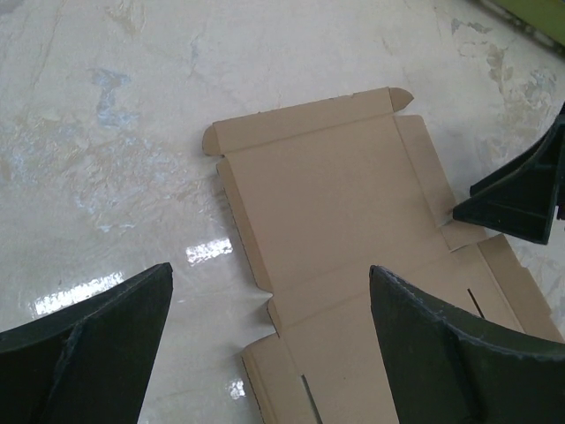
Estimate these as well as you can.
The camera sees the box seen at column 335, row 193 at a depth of 0.338 m.
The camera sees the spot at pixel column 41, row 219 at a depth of 0.261 m.
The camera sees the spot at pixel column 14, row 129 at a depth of 0.269 m.
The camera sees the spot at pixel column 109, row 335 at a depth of 0.095 m.
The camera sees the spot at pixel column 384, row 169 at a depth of 0.361 m.
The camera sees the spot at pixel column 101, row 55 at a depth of 0.302 m.
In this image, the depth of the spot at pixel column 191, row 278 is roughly 0.283 m.
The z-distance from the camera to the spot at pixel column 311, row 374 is 0.293 m.
